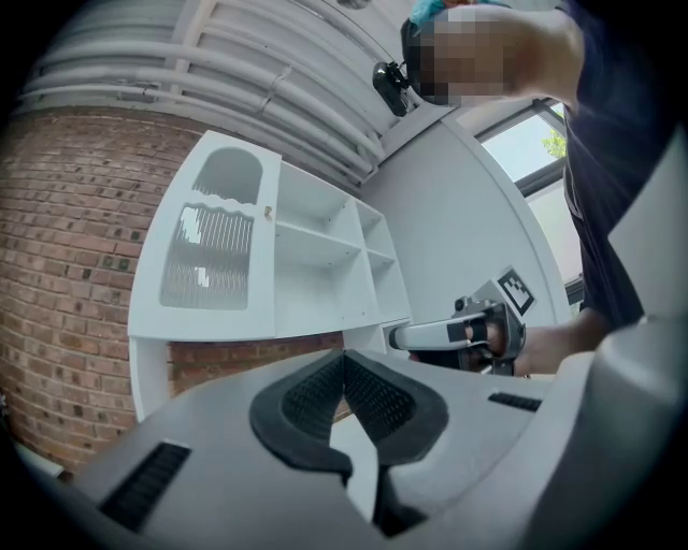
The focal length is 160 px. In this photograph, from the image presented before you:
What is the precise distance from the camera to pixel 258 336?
1.015ft

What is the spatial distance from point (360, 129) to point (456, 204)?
1.16 m

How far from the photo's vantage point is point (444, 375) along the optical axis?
0.07m

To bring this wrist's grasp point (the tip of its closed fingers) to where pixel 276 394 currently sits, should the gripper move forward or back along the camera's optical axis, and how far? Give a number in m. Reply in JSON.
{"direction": "back", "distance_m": 0.053}

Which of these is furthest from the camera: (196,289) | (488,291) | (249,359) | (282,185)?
(282,185)

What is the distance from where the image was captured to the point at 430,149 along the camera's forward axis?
110.5 cm

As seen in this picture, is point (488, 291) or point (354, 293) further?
point (354, 293)

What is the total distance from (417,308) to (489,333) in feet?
3.41

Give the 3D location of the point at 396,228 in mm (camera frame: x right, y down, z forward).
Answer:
(450, -381, 1306)

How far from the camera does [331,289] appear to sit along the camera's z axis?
0.82m

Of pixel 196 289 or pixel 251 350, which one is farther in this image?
pixel 251 350

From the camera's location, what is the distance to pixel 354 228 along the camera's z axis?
766 millimetres

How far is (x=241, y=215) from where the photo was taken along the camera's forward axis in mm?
377

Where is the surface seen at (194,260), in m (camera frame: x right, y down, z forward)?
(-0.323, -0.028, 0.279)

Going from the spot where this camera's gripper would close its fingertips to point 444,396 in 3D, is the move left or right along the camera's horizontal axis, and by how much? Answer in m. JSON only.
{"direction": "right", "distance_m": 0.033}

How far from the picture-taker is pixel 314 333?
17.09 inches

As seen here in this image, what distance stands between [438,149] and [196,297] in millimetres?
1740

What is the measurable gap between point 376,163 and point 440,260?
101.8cm

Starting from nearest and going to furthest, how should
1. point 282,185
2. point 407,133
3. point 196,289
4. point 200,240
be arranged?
1. point 196,289
2. point 200,240
3. point 282,185
4. point 407,133

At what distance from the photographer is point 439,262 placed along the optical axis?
40.12 inches

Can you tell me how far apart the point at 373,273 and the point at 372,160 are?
1.06 metres

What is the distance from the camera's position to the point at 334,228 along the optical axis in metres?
0.87

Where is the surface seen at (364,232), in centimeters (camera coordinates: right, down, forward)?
(15.1, -27.9, 108.6)

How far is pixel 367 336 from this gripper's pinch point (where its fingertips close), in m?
0.59

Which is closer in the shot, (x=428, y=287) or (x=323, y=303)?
(x=323, y=303)

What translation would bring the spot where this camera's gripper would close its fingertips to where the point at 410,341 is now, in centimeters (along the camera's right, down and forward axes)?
(6.1, 1.6, 4.2)

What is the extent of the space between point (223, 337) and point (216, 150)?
0.55 metres
